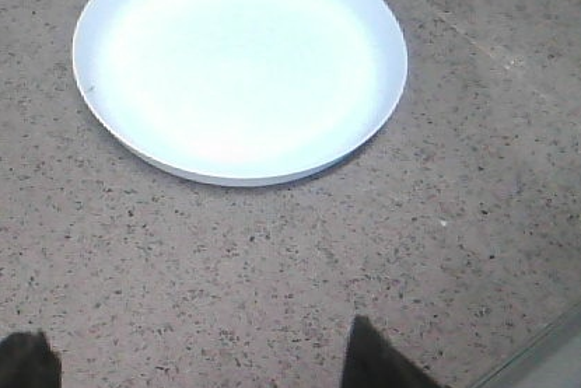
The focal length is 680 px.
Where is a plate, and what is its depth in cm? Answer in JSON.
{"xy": [241, 62], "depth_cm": 39.4}
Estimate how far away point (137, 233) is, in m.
0.335
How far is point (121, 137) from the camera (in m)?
0.339
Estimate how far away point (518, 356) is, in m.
0.305
